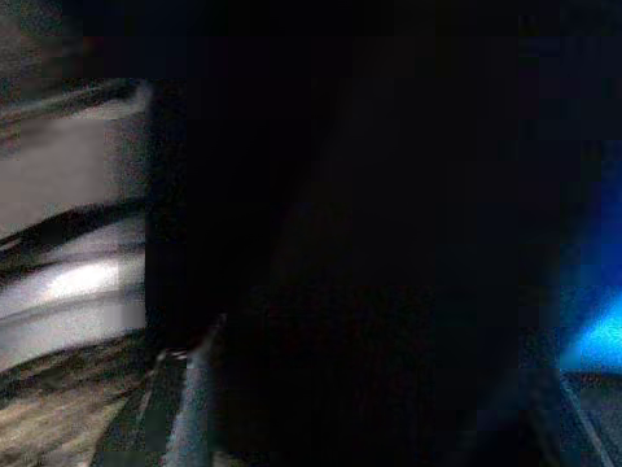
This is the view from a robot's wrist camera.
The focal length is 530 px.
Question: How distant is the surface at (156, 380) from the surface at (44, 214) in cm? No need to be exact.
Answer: 29 centimetres.

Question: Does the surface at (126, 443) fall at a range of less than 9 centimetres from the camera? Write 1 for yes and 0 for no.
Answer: 1

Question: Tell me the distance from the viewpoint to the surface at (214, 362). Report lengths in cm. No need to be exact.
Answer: 7 centimetres.

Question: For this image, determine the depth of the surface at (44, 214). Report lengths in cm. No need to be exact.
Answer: 33 centimetres.

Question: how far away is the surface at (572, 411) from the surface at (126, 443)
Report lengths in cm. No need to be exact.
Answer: 6 centimetres.

